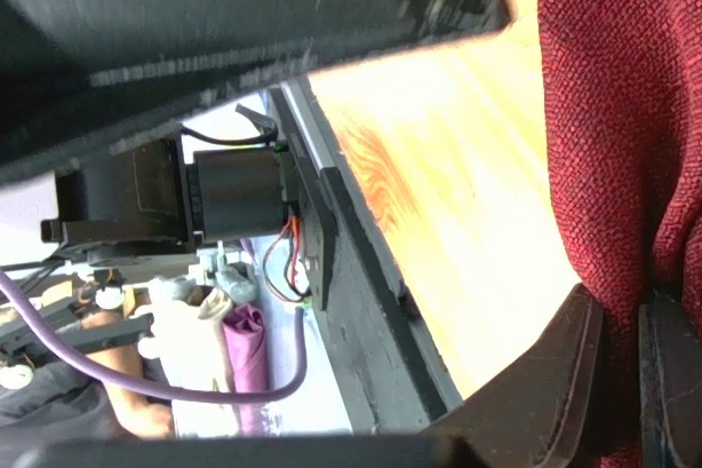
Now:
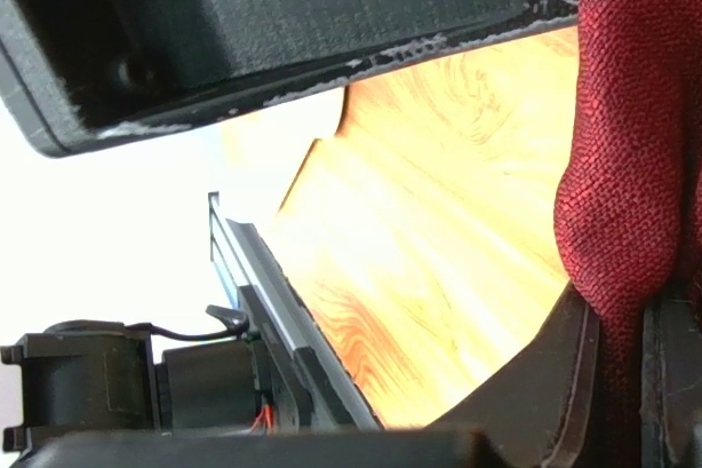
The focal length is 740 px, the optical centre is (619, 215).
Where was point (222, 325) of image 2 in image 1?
[252, 129]
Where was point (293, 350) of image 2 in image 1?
[320, 168]
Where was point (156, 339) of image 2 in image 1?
[186, 139]
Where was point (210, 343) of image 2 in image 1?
[240, 149]
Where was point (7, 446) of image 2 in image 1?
[45, 237]
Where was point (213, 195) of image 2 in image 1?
out of view
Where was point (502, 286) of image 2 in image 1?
[530, 202]
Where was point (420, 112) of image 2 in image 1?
out of view
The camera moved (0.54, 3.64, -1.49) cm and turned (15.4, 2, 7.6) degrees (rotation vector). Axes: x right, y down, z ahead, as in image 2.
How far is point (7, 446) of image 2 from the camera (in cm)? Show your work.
Match in image 1: (45, 237)
Lens distortion: too large to triangulate
Depth by eye ≈ 38.3 cm
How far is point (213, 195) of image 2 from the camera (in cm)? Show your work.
Match in image 1: out of view, so can't triangulate
Depth by eye ≈ 73.2 cm
